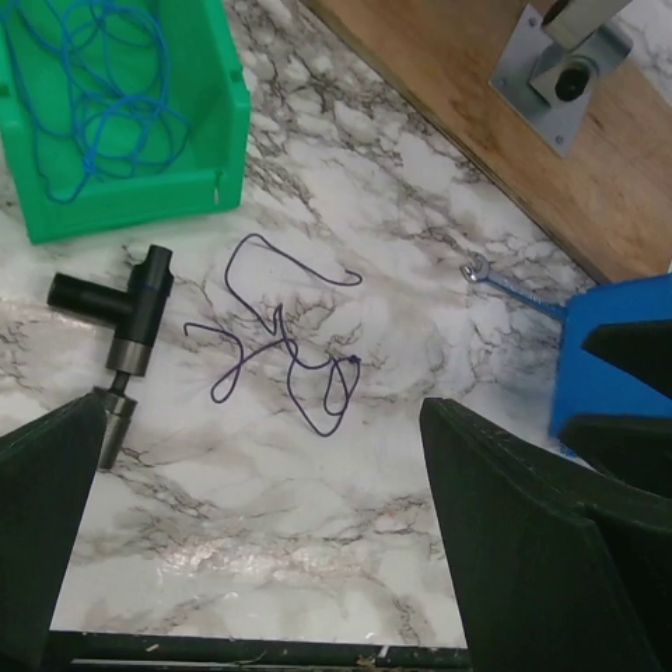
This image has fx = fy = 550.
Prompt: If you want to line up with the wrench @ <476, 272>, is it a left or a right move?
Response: Right, as far as I can tell.

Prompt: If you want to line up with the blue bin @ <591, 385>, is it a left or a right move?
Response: Right, as far as I can tell.

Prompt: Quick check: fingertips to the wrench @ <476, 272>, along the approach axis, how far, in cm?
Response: Looks like 25cm.

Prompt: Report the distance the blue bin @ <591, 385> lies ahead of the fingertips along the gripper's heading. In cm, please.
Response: Still 17cm.

